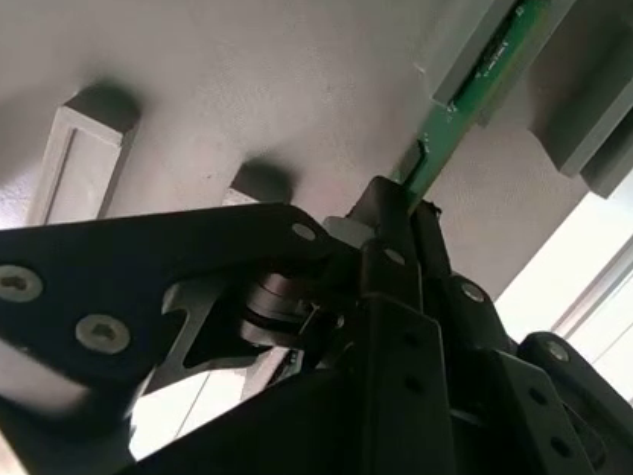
Work out how far point column 72, row 293 is from the camera's viewpoint. A rough figure will do. 8 centimeters
For this image, determine the depth of the grey holder block @ column 466, row 11. A rough figure will do. 14 centimeters
So how far away from us is point column 50, row 102 in this picture? A rough figure will do. 17 centimeters
Which is further off, point column 241, row 449 or point column 305, row 216? point column 305, row 216
i need the depth for point column 591, row 268
A rough figure will do. 19 centimeters
Not the pixel distance, the real one: how far is the grey holder block @ column 466, row 11 from point column 151, row 125? A rough figure will do. 9 centimeters
